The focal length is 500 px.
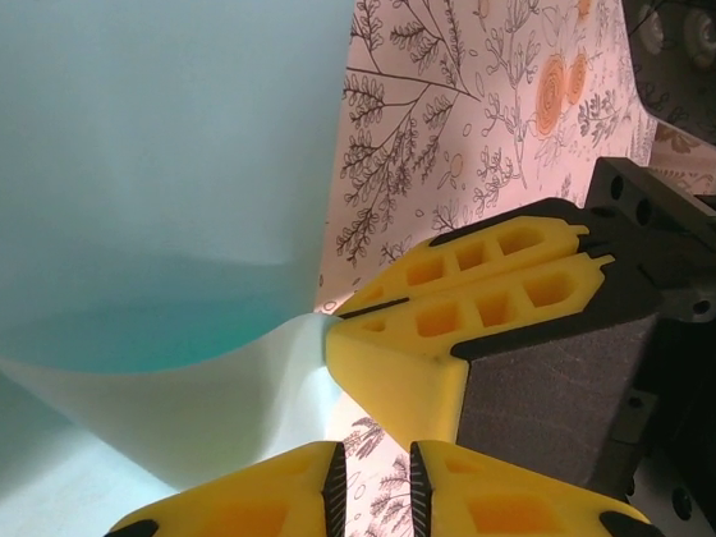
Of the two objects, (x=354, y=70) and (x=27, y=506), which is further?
(x=354, y=70)

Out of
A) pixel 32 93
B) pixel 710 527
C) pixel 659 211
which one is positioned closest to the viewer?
pixel 32 93

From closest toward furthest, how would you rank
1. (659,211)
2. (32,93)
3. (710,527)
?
(32,93), (710,527), (659,211)

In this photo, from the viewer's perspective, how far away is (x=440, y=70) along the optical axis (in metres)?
0.162

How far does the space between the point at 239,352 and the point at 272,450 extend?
34 mm

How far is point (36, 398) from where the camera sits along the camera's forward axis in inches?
3.38

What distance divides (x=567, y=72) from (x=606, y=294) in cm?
20.4

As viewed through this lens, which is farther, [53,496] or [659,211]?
[659,211]

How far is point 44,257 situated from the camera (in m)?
0.082

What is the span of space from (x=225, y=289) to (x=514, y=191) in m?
0.169

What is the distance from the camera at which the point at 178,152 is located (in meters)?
0.096

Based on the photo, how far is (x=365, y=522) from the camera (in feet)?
0.654

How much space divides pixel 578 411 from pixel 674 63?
0.073 meters

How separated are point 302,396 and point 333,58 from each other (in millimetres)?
88

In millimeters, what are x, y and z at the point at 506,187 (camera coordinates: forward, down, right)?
(231, -38, 69)

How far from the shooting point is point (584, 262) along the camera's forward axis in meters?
0.105

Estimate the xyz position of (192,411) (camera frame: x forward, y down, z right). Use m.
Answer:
(0.114, 0.033, -0.038)

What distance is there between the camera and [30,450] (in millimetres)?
87

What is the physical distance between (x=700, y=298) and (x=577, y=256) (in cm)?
2.5

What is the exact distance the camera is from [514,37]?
0.199 meters

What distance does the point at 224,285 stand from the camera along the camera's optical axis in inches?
4.45

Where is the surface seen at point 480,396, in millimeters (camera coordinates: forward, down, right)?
(96, 25, 24)

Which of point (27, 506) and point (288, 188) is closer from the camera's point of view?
point (27, 506)
